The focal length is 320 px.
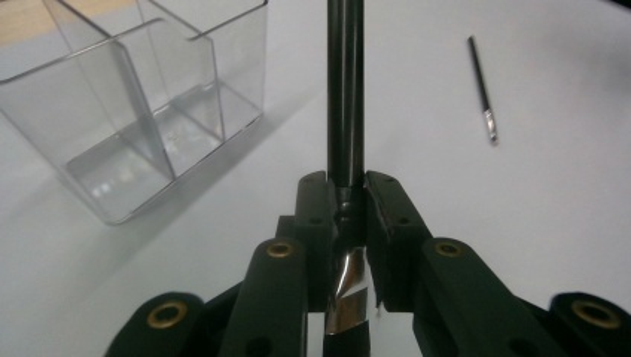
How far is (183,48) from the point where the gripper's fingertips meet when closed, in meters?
0.100

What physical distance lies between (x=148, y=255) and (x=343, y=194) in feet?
0.440

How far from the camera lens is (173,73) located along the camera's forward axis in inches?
5.80

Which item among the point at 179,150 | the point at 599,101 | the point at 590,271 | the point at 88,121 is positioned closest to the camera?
the point at 88,121

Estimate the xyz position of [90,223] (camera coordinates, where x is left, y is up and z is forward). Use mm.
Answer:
(126, -25, 178)

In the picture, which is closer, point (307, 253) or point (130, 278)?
point (307, 253)

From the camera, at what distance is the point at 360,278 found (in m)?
0.088

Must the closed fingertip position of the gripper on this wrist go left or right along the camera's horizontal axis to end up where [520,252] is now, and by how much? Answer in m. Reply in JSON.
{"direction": "right", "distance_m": 0.125}

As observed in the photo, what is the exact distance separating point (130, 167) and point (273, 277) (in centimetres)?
13.3

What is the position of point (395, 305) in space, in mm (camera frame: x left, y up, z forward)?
(-19, -30, 76)

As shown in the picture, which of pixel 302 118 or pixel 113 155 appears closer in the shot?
pixel 113 155

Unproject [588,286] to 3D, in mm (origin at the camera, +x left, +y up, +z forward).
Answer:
(-174, -69, 204)

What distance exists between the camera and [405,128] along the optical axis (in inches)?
10.15

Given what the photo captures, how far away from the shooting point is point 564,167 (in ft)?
0.859

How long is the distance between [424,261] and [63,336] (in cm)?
17.1

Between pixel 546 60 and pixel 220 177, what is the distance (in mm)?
364

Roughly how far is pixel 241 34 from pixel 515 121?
246 mm

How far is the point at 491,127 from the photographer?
271 millimetres

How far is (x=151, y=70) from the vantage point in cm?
13.7

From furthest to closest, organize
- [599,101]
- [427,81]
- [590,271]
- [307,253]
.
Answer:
[599,101] → [427,81] → [590,271] → [307,253]

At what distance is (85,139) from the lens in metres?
0.132

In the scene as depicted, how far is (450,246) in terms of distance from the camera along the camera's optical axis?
0.070 metres

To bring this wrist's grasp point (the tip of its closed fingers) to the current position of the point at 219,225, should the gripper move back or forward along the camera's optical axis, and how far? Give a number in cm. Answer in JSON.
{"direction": "forward", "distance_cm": 7.6}

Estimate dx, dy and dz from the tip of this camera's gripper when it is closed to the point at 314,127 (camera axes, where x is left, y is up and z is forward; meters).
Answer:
(0.011, 0.046, 0.130)

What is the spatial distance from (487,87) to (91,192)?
1.061ft

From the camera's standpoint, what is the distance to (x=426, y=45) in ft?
1.074

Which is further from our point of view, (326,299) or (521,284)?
(521,284)
